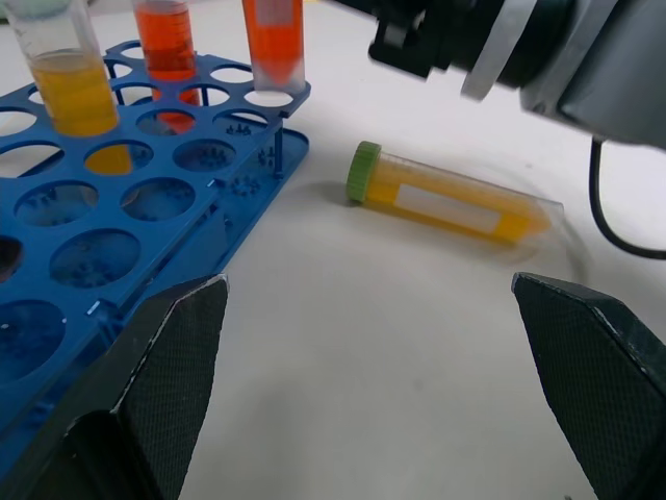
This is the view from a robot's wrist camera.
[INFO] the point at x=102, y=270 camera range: 146 mm.
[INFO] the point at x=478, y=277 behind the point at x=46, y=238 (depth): 69 mm.
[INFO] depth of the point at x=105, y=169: 190 mm.
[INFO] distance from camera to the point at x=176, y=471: 69 mm.
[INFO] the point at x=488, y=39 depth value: 148 mm.
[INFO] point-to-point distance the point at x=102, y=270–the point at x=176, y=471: 100 mm.
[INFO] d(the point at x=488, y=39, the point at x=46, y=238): 170 mm.
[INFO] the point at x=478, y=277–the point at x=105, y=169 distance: 187 mm.
